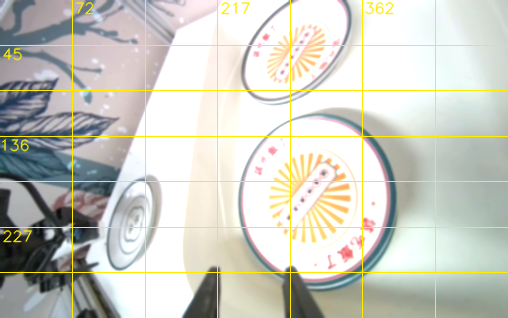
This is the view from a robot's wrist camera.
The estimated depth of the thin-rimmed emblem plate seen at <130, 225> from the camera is 47.7 centimetres.
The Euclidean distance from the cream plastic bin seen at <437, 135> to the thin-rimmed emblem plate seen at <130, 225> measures 55.9 centimetres.
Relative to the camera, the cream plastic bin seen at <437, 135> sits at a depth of 20.6 centimetres.
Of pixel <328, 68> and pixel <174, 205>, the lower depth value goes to pixel <328, 68>.
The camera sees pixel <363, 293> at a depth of 20.3 centimetres.
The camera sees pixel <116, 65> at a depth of 62.9 centimetres.
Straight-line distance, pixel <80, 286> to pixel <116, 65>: 58.1 centimetres.
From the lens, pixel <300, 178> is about 26.1 centimetres away.
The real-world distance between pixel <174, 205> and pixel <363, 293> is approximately 33.9 centimetres.
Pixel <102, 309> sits 45.9 centimetres from the camera.
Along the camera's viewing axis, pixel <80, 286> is 53.6 centimetres out.
